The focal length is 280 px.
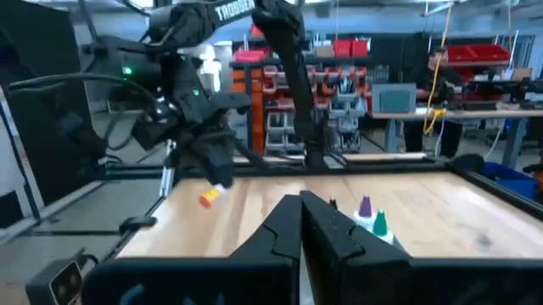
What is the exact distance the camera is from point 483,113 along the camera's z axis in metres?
2.239

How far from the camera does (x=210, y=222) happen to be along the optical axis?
520 mm

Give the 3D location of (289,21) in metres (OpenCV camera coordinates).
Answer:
(0.032, -0.255, 0.529)

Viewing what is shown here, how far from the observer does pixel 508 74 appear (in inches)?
153.57

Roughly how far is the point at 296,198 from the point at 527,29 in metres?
6.277

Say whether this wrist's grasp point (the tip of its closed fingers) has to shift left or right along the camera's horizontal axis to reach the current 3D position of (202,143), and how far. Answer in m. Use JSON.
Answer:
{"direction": "left", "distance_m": 0.103}

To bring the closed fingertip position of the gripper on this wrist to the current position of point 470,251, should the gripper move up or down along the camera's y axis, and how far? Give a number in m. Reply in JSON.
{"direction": "down", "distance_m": 0.130}

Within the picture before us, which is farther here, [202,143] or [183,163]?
[183,163]

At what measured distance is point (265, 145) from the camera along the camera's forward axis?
8.403 ft

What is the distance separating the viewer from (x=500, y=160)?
2840mm

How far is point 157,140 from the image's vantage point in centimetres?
33.5

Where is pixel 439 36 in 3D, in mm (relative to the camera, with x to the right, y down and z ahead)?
(2861, -2015, 4698)

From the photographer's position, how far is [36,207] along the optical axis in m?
2.240

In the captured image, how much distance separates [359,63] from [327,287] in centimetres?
241.3

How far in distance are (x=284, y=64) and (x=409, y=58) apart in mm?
4875

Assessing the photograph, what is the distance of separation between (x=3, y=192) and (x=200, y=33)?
2.514 meters

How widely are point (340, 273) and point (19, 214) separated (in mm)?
2880

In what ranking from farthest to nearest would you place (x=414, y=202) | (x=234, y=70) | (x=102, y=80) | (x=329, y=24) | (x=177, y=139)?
(x=329, y=24)
(x=234, y=70)
(x=414, y=202)
(x=177, y=139)
(x=102, y=80)

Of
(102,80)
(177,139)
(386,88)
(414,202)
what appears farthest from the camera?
(386,88)

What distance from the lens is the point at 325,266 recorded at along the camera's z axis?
0.072m

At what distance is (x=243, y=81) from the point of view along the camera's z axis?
2.611 m

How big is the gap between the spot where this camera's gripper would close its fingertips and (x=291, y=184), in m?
0.582

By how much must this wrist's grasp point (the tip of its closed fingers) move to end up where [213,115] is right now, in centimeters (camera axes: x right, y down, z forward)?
(-8.7, -6.7, 24.5)

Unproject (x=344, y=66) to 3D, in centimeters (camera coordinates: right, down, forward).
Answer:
(59.0, -71.6, 225.5)

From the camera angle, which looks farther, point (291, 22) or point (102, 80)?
point (291, 22)

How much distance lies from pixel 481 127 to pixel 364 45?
9.931ft

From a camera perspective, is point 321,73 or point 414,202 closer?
point 414,202
